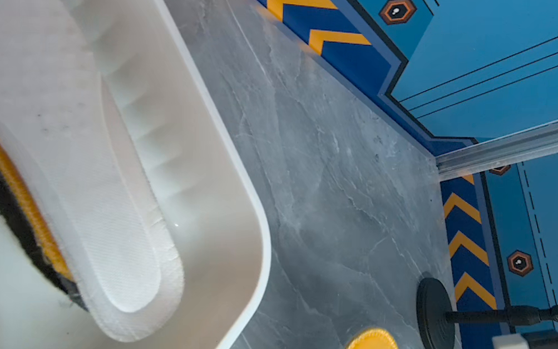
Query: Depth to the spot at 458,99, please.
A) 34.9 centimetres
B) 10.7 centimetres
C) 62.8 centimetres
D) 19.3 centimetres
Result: C)
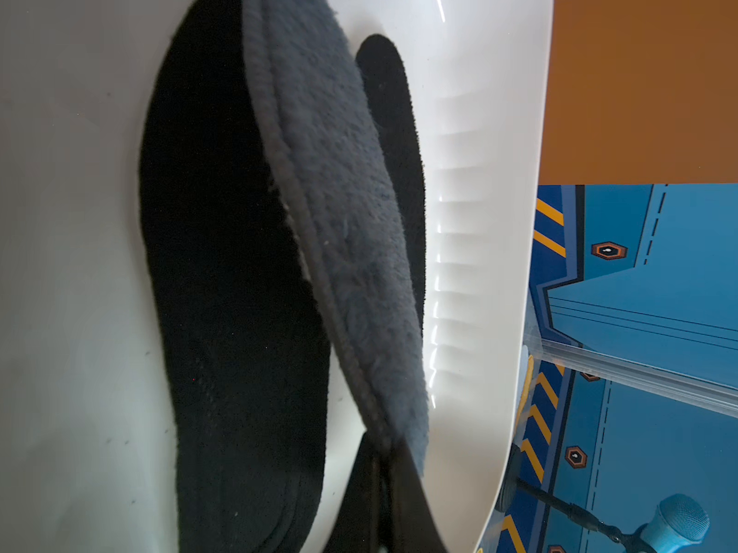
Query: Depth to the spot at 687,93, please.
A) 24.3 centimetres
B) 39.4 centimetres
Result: A)
